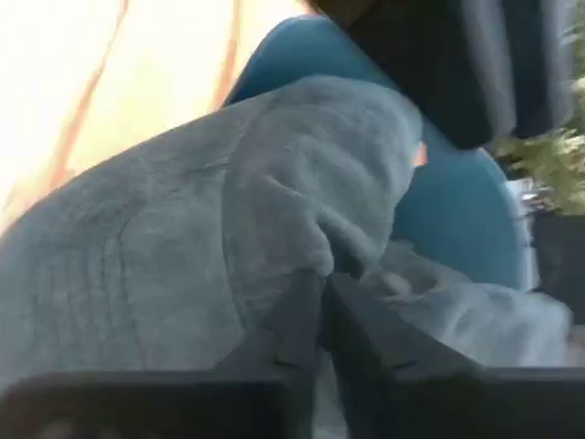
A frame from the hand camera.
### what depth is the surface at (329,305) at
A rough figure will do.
9 cm.

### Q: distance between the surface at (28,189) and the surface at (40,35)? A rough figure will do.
10 cm.

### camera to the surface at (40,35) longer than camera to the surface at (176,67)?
Nope.

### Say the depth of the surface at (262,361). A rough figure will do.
6 cm.

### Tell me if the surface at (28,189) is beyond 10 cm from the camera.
Yep.

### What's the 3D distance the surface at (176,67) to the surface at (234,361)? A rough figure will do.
26 cm.

